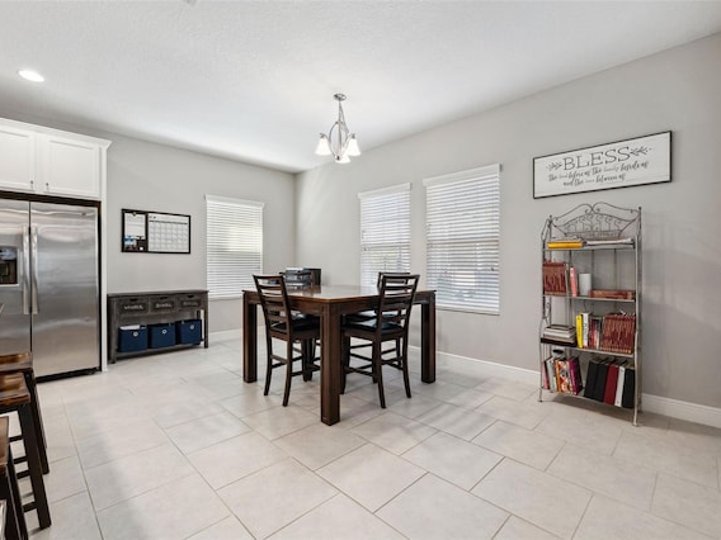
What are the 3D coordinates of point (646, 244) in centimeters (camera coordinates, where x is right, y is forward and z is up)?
(217, 279, 20)

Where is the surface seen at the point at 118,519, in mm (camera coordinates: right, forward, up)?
(-1077, 1646, -1111)

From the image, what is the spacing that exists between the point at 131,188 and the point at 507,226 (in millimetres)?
4445

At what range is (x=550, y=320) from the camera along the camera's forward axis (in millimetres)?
3238

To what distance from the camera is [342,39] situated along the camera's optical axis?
2612 mm

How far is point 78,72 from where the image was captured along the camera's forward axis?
3065 millimetres

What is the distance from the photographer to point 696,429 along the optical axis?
8.16ft

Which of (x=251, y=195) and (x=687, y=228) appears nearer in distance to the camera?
(x=687, y=228)

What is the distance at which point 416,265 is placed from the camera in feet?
14.6

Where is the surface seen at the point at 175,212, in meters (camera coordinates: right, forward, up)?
(-2.50, 5.01, 0.78)

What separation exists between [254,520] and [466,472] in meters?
1.10

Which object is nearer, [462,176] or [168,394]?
[168,394]

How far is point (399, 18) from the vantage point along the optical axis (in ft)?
7.84

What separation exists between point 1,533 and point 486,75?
3651mm

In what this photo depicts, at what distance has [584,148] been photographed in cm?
308

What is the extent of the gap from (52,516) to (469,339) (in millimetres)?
3398

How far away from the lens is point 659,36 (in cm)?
257

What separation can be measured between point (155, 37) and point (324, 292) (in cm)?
225

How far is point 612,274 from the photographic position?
2.93m

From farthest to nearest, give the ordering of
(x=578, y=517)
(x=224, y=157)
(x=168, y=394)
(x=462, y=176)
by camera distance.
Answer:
(x=224, y=157) → (x=462, y=176) → (x=168, y=394) → (x=578, y=517)

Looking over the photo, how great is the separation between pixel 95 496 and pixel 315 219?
15.0 feet

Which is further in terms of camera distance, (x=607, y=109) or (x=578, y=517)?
(x=607, y=109)

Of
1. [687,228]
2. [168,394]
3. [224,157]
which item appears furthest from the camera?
[224,157]
